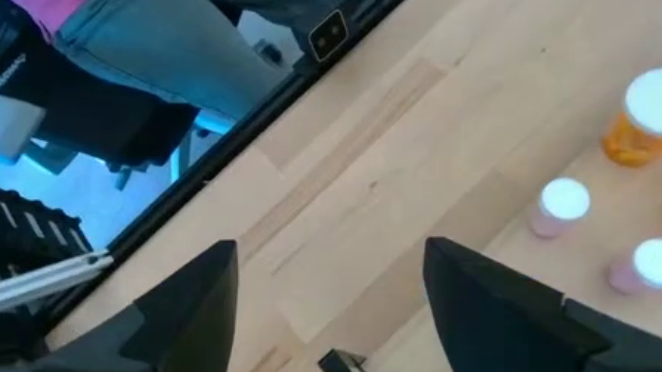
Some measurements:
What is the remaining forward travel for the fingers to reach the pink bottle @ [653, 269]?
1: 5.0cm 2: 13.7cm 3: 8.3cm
2
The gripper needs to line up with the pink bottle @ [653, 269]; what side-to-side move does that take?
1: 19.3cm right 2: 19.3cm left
1
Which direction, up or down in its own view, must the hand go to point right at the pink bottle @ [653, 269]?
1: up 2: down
2
